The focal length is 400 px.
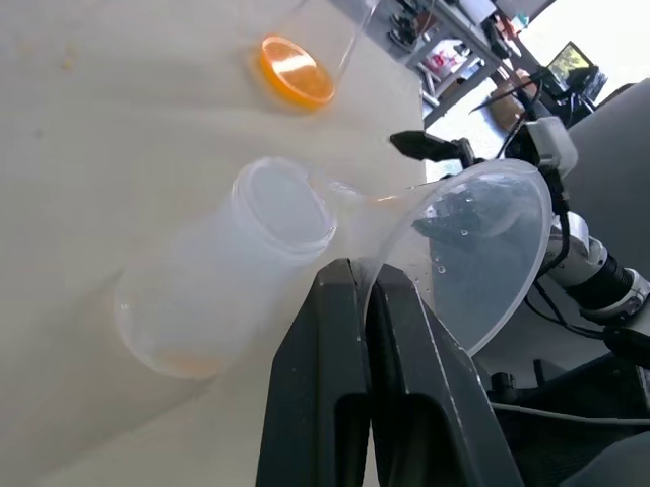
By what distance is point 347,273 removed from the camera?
3.13 inches

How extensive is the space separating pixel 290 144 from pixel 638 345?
0.375m

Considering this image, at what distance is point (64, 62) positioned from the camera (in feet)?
0.848

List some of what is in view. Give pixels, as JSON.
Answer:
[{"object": "clear funnel", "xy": [478, 255]}]

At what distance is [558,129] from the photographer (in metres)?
0.312

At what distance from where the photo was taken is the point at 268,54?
39.8cm

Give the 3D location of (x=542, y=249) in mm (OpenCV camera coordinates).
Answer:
(68, 1, 125)

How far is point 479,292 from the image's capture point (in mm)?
133

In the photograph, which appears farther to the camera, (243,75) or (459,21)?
(459,21)

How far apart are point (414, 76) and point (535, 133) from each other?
399mm

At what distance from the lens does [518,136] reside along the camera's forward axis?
1.063ft

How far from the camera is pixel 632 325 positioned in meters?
0.379

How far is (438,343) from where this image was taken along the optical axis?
65 millimetres

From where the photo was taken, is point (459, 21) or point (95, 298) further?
point (459, 21)

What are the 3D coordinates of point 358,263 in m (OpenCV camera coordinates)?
(0.007, 0.004, 0.088)

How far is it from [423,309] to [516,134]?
31.1 cm

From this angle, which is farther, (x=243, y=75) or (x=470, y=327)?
(x=243, y=75)

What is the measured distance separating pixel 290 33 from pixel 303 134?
0.150 metres
